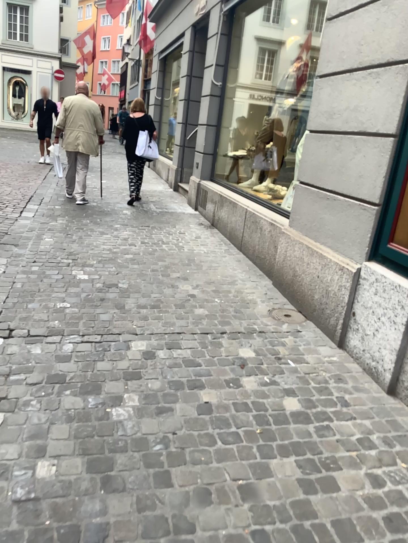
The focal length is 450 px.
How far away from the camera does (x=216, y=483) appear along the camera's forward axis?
175 centimetres

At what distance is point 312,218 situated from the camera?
350 cm

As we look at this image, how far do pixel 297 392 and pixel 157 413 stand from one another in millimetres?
777

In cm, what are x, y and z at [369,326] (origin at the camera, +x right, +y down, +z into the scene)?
(99, 37, 269)

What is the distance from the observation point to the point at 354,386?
2.53 meters

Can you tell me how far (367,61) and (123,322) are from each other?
2.30 m

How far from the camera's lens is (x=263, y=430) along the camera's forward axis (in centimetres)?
209

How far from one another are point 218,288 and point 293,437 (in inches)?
74.6

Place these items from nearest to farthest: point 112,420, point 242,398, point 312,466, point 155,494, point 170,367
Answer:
point 155,494 → point 312,466 → point 112,420 → point 242,398 → point 170,367

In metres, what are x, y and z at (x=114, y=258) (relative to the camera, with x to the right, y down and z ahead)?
(-0.84, -0.06, 4.27)

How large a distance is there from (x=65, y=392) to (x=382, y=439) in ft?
5.01

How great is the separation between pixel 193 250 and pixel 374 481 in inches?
129

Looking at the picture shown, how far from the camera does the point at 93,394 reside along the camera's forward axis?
7.29 ft

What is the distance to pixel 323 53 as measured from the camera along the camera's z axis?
3.43 metres

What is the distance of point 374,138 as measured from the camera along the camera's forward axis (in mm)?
2775

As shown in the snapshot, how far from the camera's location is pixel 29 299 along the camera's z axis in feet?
10.5

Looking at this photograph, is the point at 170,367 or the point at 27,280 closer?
the point at 170,367

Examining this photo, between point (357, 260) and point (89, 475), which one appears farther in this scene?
point (357, 260)

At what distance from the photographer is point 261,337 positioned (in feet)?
9.94

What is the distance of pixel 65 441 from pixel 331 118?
2723 mm

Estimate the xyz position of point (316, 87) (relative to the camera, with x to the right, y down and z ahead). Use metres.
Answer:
(0.87, -1.38, 3.47)

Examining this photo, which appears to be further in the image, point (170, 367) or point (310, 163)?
point (310, 163)

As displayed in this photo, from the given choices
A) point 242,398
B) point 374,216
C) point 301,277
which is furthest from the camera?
point 301,277
